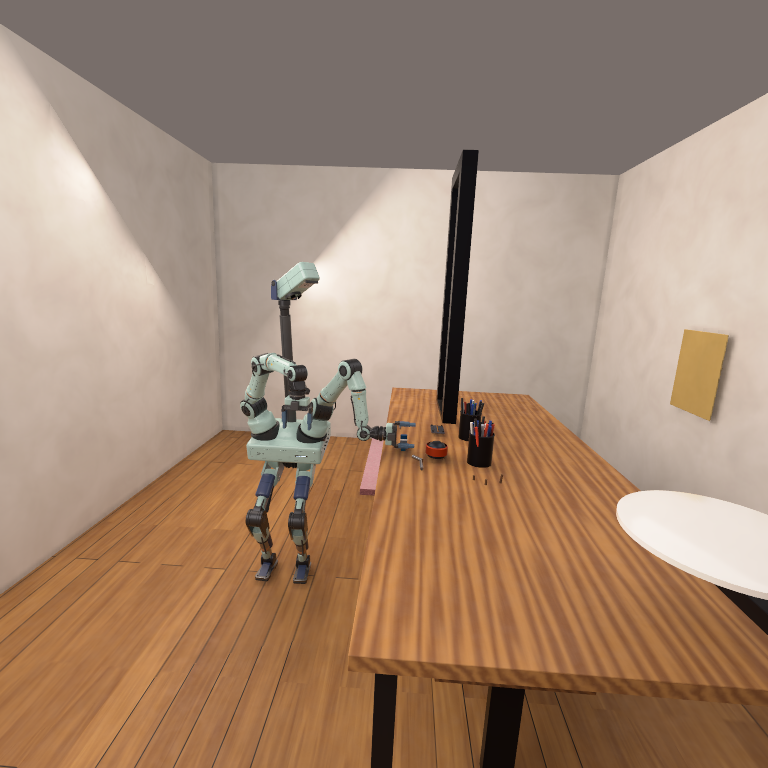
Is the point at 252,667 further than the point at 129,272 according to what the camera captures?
No

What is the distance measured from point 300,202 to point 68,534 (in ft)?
10.350

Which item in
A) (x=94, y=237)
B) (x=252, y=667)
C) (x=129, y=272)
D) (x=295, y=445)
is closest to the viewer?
(x=252, y=667)

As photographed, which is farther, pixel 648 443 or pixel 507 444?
pixel 648 443

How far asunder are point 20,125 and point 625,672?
3090mm

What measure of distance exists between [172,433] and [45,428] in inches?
49.85

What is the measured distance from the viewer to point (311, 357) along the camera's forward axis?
4.261 m

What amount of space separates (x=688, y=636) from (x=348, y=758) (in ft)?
3.708

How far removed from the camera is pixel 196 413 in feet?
12.766

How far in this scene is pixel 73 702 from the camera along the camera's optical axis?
1536 mm

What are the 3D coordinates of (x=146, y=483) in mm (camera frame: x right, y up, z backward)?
(-1783, -747, -3175)

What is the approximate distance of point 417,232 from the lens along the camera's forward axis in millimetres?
3952

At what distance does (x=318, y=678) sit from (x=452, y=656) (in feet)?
3.533

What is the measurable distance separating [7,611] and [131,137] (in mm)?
2812

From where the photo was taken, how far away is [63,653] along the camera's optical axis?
5.689ft

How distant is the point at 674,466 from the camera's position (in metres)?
2.794

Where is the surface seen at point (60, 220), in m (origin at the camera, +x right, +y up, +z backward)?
(-1.737, 0.878, -2.271)

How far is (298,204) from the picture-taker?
3958mm

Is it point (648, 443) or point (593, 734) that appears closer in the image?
point (593, 734)

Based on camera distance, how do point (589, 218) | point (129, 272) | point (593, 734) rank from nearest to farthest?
point (593, 734)
point (129, 272)
point (589, 218)

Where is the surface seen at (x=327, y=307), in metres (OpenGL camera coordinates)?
(-0.554, 0.750, -4.146)

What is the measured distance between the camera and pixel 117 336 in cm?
276.9

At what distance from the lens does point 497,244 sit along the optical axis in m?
3.935
